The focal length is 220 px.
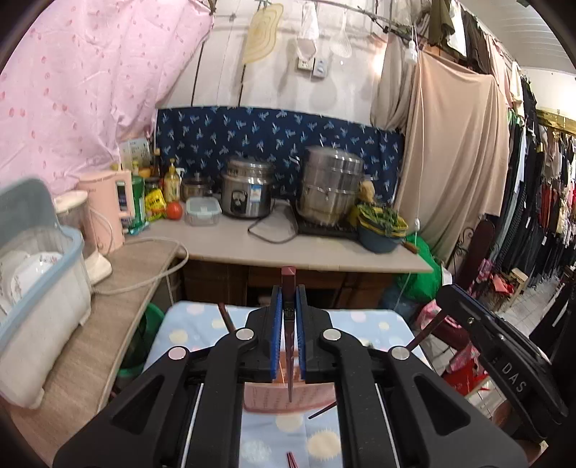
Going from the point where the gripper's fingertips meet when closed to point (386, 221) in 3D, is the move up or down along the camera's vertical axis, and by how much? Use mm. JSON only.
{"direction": "up", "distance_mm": 83}

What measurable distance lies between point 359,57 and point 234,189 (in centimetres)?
114.8

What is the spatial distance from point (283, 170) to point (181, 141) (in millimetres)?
605

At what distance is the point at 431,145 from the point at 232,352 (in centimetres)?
137.5

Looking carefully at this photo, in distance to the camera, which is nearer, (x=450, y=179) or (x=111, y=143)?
(x=111, y=143)

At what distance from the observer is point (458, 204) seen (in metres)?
1.107

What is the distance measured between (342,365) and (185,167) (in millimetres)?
1324

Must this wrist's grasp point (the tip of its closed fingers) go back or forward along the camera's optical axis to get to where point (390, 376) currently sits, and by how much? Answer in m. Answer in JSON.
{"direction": "back", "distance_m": 0.074}

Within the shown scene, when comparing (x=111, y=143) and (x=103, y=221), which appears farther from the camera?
(x=111, y=143)

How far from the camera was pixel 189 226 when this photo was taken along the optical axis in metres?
0.850

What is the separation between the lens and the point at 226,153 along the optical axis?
3.686ft

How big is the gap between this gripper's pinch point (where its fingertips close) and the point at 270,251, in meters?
0.664

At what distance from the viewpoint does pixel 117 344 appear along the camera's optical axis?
29.9cm

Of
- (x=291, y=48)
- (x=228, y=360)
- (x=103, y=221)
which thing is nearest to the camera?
(x=228, y=360)

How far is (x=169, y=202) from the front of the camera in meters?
0.967

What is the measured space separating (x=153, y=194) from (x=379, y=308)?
1.355 metres

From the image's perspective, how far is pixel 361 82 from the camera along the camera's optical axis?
109.9 cm

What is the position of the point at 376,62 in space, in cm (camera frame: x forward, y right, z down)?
(103.2, 56.9, -111.2)

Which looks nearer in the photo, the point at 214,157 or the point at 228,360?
the point at 228,360

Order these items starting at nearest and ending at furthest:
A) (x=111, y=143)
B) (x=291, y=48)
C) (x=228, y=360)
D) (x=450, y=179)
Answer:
(x=228, y=360), (x=111, y=143), (x=291, y=48), (x=450, y=179)

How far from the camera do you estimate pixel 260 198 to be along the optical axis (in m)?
0.968

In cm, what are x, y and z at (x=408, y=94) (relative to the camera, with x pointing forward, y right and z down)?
(96.4, 69.6, -81.2)

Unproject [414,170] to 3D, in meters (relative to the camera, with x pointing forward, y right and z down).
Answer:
(1.085, 0.723, -0.363)

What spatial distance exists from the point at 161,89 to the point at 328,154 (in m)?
0.931

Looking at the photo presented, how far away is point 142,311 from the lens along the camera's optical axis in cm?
40.1

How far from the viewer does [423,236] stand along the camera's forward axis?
1353 millimetres

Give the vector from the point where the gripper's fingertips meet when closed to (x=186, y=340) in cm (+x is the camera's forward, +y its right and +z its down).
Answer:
(30.1, -23.6, 21.4)
